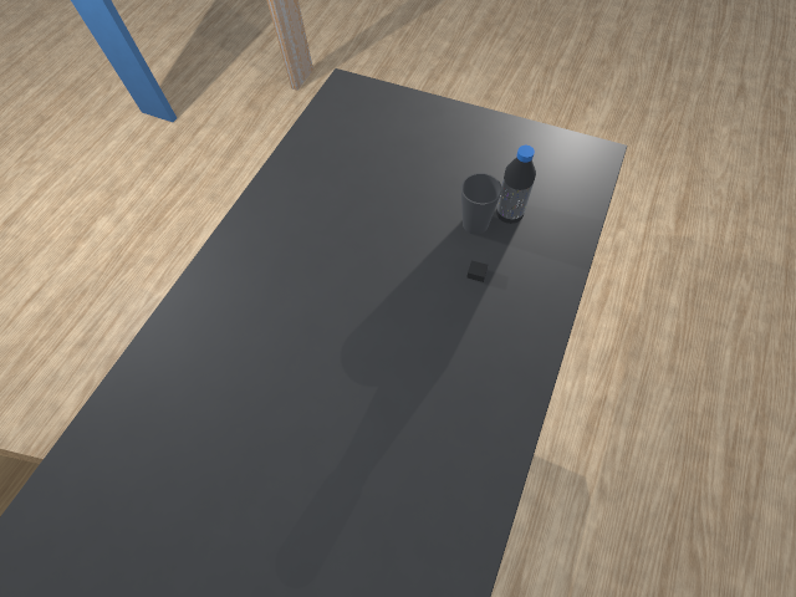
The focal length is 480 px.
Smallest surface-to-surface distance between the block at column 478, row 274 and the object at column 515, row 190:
12.7 cm
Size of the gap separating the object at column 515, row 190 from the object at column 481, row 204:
1.3 cm
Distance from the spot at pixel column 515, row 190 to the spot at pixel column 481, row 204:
8.1 cm
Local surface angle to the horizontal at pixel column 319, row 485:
0 degrees
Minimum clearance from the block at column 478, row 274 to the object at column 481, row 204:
7.6 cm
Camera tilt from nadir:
28 degrees
